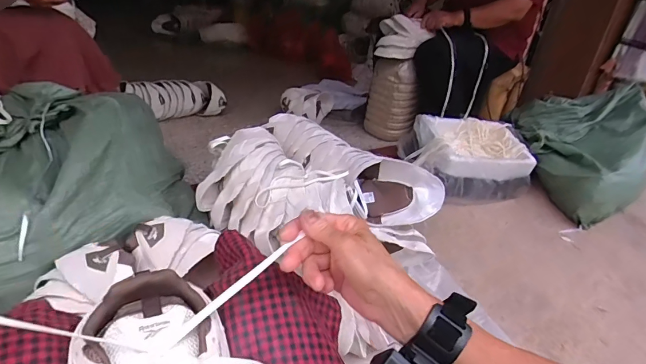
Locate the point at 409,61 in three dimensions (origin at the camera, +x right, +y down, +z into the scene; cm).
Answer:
(30.1, -41.9, 138.7)

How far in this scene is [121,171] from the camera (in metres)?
0.817

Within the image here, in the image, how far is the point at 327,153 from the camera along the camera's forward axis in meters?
0.946

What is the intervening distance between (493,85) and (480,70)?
0.090m

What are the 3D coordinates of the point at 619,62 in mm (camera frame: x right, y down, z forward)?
(1127, -453, 1503)

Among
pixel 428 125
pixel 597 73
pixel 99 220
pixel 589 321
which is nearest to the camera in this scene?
pixel 99 220

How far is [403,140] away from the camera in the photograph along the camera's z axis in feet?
4.746

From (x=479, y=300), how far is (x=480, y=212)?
11.28 inches

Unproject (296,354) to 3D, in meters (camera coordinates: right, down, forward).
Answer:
(-0.024, 0.160, 0.374)

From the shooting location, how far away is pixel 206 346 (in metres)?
0.342

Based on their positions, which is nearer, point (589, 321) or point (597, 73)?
point (589, 321)

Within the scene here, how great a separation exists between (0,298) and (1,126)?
349 mm

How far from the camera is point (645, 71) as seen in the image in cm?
149.8

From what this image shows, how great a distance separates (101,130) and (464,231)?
98.5 cm

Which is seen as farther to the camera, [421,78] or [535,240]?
[421,78]

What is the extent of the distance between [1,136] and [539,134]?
1.425 m

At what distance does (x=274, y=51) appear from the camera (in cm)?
231.3

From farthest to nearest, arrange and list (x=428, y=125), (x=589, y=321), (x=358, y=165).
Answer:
(x=428, y=125)
(x=589, y=321)
(x=358, y=165)

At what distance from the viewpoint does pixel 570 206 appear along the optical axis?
1.323 m

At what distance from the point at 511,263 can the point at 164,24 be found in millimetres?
2488

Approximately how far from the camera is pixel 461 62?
4.441 feet

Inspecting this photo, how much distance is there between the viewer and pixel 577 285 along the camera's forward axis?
1.088m

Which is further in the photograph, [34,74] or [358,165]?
[34,74]
